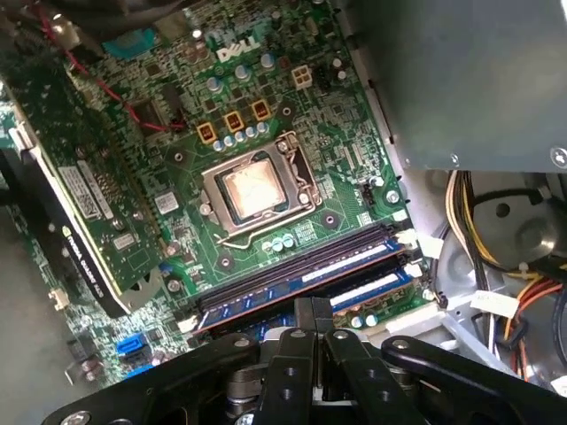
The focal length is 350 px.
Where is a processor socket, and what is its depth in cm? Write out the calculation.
Position in the image: (262, 189)
Endpoints: (208, 217), (310, 170)
Apparent size = √((310 - 208)² + (217 - 170)²) = 112 px
Real size ≈ 7.3 cm
Distance from the camera = focal length × real size / apparent size = 350 × 7.3 / 112 = 22.8 cm
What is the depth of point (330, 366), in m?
0.112
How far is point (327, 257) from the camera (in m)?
0.227
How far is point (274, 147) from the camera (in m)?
0.220
